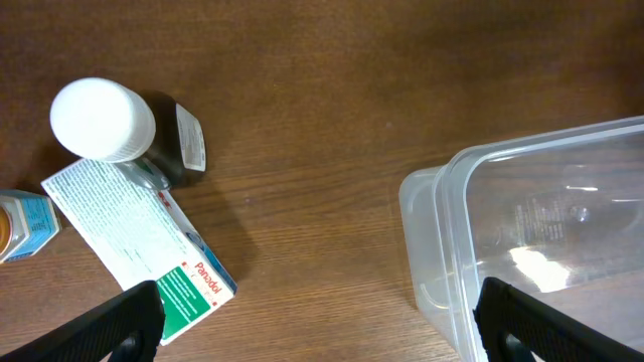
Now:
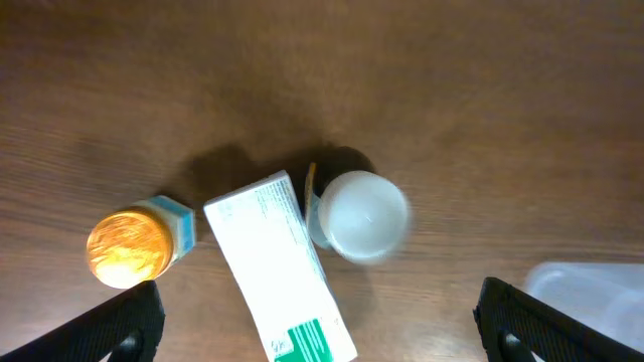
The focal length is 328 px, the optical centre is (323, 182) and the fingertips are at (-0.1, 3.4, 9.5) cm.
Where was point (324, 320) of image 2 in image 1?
[187, 266]
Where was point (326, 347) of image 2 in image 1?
[196, 292]
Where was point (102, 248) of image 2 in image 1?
out of view
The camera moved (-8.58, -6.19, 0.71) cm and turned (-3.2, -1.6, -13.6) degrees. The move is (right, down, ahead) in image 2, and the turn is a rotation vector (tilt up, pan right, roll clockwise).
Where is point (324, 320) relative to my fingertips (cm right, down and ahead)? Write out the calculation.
Same point in image 1: (187, 266)
Lens distortion: small
Corrected for the turn = (187, 266) rotated by (3.2, 1.6, 13.6) degrees = (185, 214)
Parallax in x = 185 − 324 = -139 px
Pixels from centre = 185 − 323 = -138 px
Depth = (focal length × move right − pixels from centre × move ahead) ÷ parallax = (328 × (-8.58) − (-138) × 0.71) ÷ (-139) = (-2814.24 − (-97.98)) ÷ (-139) = -2716.26 ÷ (-139) = 19.5 cm
Right of the camera = (x − centre x) × depth ÷ focal length = (324 − 323) × 19.5 ÷ 328 = 0.1 cm
Down from the camera = (y − centre y) × depth ÷ focal length = (320 − 182) × 19.5 ÷ 328 = 8.2 cm
Offset = (right, down, depth) − fingertips = (0.1, 8.2, 19.5) − (-0.1, 3.4, 9.5) = (0.2, 4.8, 10.0) cm
Is that point where the fingertips would close? no
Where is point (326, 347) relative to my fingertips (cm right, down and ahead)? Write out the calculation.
Same point in image 1: (196, 292)
Lens distortion: small
Corrected for the turn = (196, 292) rotated by (3.2, 1.6, 13.6) degrees = (189, 240)
Parallax in x = 189 − 326 = -137 px
Pixels from centre = 189 − 323 = -134 px
Depth = (focal length × move right − pixels from centre × move ahead) ÷ parallax = (328 × (-8.58) − (-134) × 0.71) ÷ (-137) = (-2814.24 − (-95.14)) ÷ (-137) = -2719.1 ÷ (-137) = 19.8 cm
Right of the camera = (x − centre x) × depth ÷ focal length = (326 − 323) × 19.8 ÷ 328 = 0.2 cm
Down from the camera = (y − centre y) × depth ÷ focal length = (347 − 182) × 19.8 ÷ 328 = 10.0 cm
Offset = (right, down, depth) − fingertips = (0.2, 10.0, 19.8) − (-0.1, 3.4, 9.5) = (0.3, 6.6, 10.3) cm
Is that point where the fingertips would close? no
